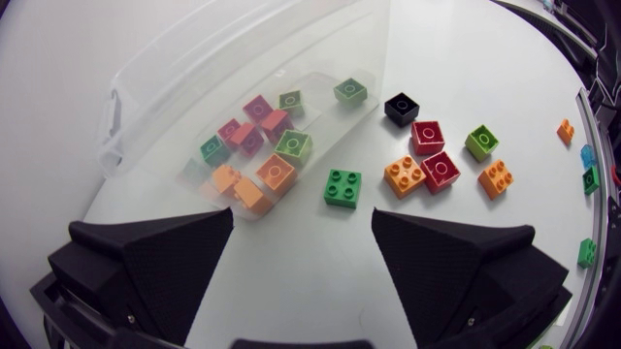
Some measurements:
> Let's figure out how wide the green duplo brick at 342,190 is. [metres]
0.03 m.
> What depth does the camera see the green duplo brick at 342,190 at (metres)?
0.20 m.
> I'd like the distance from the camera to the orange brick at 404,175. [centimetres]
19 cm.
